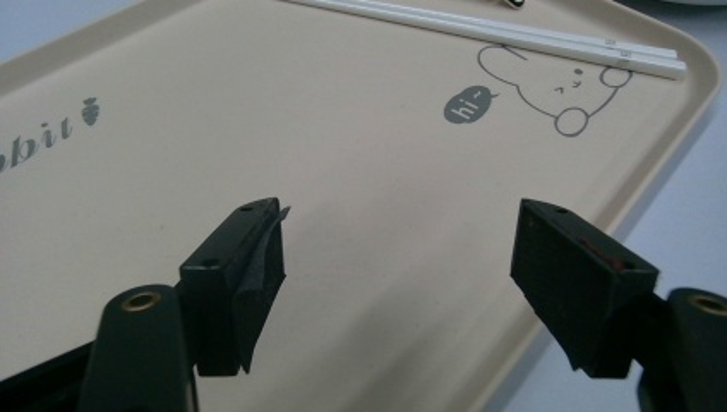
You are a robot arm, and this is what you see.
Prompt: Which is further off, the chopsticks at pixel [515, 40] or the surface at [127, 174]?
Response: the chopsticks at pixel [515, 40]

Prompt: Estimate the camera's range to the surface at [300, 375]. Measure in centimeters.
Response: 12.8 cm

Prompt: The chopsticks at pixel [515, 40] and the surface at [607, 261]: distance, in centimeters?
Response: 17.9 cm

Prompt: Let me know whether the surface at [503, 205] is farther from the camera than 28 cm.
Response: no

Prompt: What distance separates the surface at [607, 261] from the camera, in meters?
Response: 0.069 m

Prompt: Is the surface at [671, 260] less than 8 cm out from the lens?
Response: no

